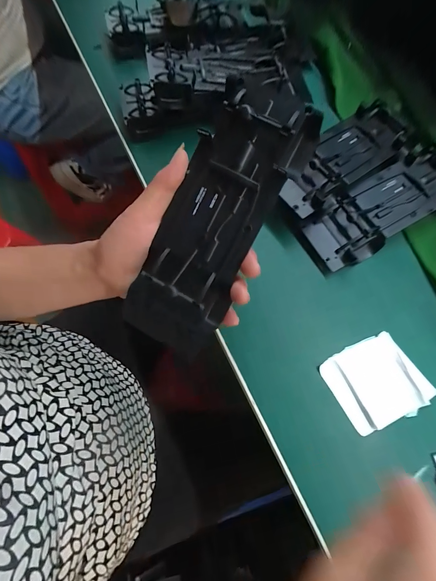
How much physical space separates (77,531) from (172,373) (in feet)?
1.333

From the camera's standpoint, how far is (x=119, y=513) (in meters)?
0.288

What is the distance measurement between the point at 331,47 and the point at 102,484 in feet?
1.882

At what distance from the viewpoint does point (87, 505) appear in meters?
0.254

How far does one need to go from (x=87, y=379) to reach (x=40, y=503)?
137 mm

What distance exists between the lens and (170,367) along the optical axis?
64.5 cm

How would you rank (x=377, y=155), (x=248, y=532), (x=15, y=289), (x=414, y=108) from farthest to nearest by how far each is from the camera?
(x=248, y=532), (x=414, y=108), (x=377, y=155), (x=15, y=289)

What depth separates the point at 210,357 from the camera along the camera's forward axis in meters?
0.644

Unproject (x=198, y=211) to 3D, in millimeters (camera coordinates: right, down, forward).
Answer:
(-14, -57, 194)

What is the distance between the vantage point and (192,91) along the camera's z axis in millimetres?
293

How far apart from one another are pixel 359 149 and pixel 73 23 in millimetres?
512

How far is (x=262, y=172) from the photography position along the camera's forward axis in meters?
0.184

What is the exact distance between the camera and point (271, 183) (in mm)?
182

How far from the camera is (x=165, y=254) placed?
20.1 cm

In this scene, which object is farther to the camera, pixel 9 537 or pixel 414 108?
pixel 414 108

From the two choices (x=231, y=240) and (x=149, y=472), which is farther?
(x=149, y=472)

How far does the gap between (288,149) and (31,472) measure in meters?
0.299

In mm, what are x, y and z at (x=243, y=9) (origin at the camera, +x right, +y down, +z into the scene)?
(32, -349, 336)

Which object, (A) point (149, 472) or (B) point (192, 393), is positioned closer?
(A) point (149, 472)

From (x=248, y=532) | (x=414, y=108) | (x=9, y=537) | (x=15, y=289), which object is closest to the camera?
(x=9, y=537)

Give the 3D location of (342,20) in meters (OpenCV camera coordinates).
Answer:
(0.159, -0.345, 0.346)

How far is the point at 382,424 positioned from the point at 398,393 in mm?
33

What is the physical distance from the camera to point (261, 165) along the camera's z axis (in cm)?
18.4
